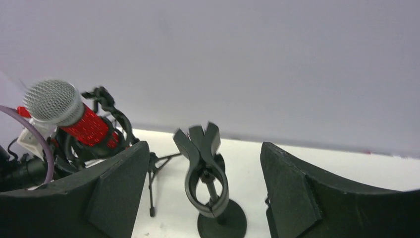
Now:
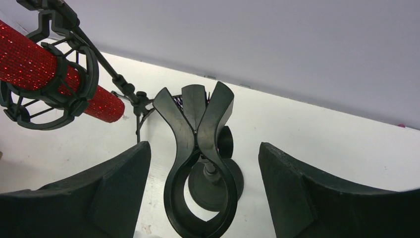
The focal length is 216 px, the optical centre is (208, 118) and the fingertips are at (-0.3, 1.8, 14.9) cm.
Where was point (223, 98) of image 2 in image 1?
[212, 131]
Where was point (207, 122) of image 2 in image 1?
[206, 144]
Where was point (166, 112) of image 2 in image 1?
[181, 143]
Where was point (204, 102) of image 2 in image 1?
[202, 135]
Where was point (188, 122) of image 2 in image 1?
[195, 145]
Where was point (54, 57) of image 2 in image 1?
[106, 123]
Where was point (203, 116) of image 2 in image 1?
[202, 142]
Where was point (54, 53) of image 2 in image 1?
[106, 121]
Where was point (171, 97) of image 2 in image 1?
[183, 133]
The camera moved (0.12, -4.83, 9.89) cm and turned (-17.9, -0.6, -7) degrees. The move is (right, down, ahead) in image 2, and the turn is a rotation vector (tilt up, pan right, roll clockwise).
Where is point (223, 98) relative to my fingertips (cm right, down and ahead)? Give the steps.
Match in image 1: (212, 131)
Lens distortion: small
Without the rotation = (212, 131) rotated by (17.9, 0.6, 7) degrees = (217, 63)
Disparity in y = 63 - 98 = -35 px
Pixels from centre = 63 - 118 = -55 px
Depth = (focal length * move down - pixels from centre * move ahead) / disparity = (216 * (-4.83) - (-55) * 9.89) / (-35) = (-1043.28 - (-543.95)) / (-35) = -499.33 / (-35) = 14.3 cm
Right of the camera = (x - centre x) * depth / focal length = (223 - 208) * 14.3 / 216 = 1.0 cm
Down from the camera = (y - centre y) * depth / focal length = (98 - 118) * 14.3 / 216 = -1.3 cm
From the fingertips = (right, down, depth) - fingertips = (1.0, -1.3, 14.3) - (-0.3, 1.8, 14.9) = (1.3, -3.1, -0.6) cm
Between the fingers? no
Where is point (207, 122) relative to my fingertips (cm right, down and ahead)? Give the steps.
Match in image 1: (206, 144)
Lens distortion: small
Without the rotation = (206, 144) rotated by (17.9, 0.6, 7) degrees = (209, 76)
Disparity in y = 76 - 122 = -46 px
Pixels from centre = 76 - 118 = -42 px
Depth = (focal length * move down - pixels from centre * move ahead) / disparity = (216 * (-4.83) - (-42) * 9.89) / (-46) = (-1043.28 - (-415.38)) / (-46) = -627.9 / (-46) = 13.7 cm
Right of the camera = (x - centre x) * depth / focal length = (207 - 208) * 13.7 / 216 = -0.1 cm
Down from the camera = (y - centre y) * depth / focal length = (122 - 118) * 13.7 / 216 = 0.3 cm
From the fingertips = (right, down, depth) - fingertips = (-0.1, 0.3, 13.7) - (-0.3, 1.8, 14.9) = (0.2, -1.5, -1.2) cm
Between the fingers? no
